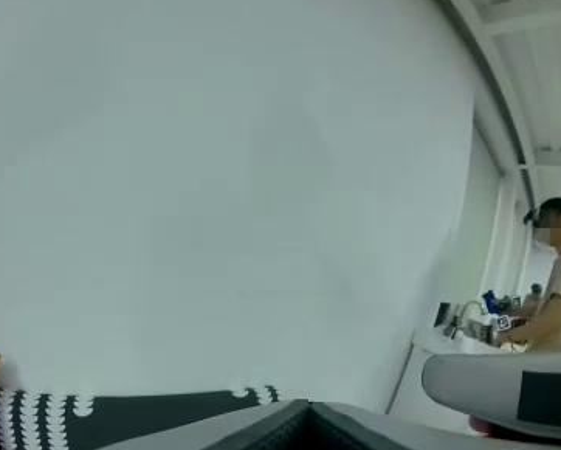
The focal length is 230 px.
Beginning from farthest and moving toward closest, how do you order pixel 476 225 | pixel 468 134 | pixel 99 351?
1. pixel 476 225
2. pixel 468 134
3. pixel 99 351

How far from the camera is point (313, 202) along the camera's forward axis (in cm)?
64.6

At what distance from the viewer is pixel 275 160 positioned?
58.7 cm

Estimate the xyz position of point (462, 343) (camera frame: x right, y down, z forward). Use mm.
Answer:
(948, 565, 892)

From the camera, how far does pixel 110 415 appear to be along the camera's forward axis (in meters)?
0.340

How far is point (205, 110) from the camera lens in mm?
504

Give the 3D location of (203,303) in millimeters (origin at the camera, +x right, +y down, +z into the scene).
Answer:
(-181, 174, 509)

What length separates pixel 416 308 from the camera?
0.957 meters

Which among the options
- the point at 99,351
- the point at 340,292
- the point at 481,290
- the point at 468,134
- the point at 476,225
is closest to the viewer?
the point at 99,351

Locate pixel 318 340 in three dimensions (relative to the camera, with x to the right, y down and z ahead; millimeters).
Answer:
(119, 364, 672)

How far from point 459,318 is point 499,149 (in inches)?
70.14

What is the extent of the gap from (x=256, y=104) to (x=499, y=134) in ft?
7.318

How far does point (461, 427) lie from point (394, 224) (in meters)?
1.001

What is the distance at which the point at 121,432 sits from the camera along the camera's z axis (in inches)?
12.95

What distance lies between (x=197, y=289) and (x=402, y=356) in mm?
1034

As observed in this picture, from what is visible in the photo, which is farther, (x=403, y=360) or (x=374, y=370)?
(x=403, y=360)

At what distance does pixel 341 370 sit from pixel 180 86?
0.971m

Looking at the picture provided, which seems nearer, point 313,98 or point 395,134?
point 313,98

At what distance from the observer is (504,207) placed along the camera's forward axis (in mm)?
1993

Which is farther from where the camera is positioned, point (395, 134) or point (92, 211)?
point (395, 134)

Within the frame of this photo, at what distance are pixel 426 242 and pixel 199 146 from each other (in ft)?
3.204

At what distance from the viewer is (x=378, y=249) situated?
0.787m

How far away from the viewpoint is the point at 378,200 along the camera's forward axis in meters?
0.773
